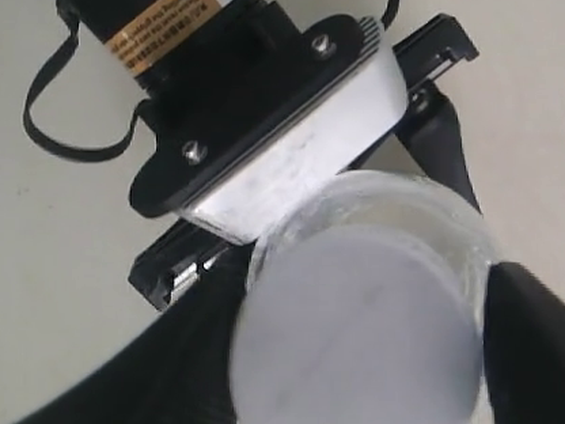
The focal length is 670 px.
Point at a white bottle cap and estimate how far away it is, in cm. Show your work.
Pixel: (357, 358)
Edges: (232, 352), (481, 352)
Size in pixels = 481 − 232 = 249 px
Actual size ≈ 3.8 cm
Depth = focal length × actual size / size in pixels = 670 × 3.8 / 249 = 10.2 cm
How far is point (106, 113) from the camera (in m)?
0.359
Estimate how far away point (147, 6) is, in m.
0.232
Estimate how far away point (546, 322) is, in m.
0.093
